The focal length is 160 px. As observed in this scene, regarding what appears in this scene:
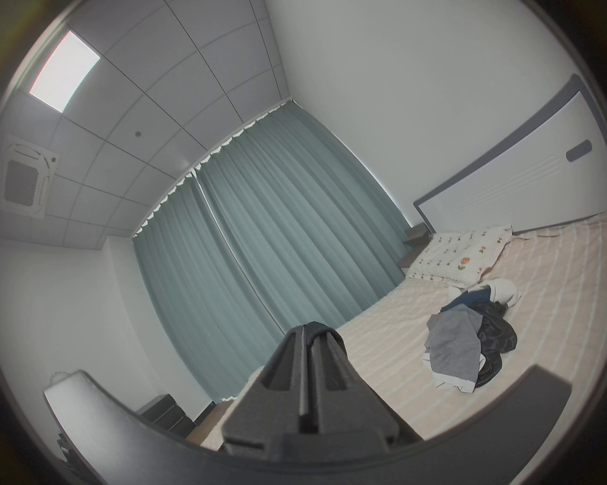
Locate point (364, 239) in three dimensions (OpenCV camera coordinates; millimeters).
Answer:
(611, -27, 1571)

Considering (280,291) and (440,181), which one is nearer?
(440,181)

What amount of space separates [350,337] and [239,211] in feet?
5.295

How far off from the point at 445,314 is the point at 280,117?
8.223ft

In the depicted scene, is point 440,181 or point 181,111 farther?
point 181,111

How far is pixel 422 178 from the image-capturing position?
0.977 m

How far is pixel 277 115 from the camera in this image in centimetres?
184.7

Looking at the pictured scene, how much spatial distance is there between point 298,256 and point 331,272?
0.361 metres

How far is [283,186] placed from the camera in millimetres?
1717

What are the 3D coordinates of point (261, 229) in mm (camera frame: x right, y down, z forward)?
(-438, -136, 1700)

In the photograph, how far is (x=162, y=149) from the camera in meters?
1.377

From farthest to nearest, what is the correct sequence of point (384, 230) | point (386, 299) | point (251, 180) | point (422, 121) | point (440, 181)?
point (251, 180), point (384, 230), point (386, 299), point (440, 181), point (422, 121)

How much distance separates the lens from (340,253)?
1584 millimetres

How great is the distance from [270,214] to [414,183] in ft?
4.498

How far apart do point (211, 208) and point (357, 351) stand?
6.621 feet

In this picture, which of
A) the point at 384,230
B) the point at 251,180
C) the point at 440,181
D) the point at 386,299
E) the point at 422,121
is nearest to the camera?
the point at 422,121

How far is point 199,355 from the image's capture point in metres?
1.663

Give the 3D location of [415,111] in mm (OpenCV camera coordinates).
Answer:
(646, -751, 659)

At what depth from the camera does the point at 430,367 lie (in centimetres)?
37.7

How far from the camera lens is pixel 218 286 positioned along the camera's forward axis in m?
1.709

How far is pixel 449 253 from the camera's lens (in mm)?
799

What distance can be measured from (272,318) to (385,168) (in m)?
1.827

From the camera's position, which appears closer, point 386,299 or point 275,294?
point 386,299
